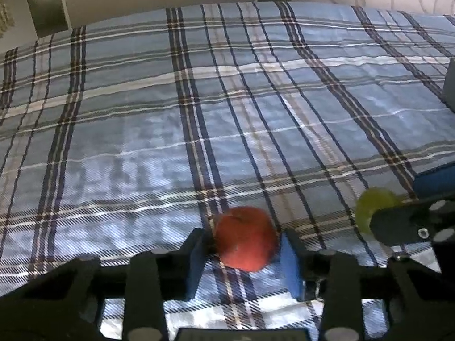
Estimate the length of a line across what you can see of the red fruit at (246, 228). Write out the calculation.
Real size ~ 3.0 cm
Edge pixels: (246, 206), (246, 270)
Size in the image = 270 - 206 = 64 px
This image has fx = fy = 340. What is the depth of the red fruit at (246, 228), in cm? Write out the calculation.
Distance = focal length * real size / size in the image = 340 * 3.0 / 64 = 15.9 cm
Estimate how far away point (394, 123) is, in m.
0.240
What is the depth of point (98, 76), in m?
0.293
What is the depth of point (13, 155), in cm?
22.3
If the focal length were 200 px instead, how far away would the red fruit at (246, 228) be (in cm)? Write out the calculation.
Distance = focal length * real size / size in the image = 200 * 3.0 / 64 = 9.4 cm
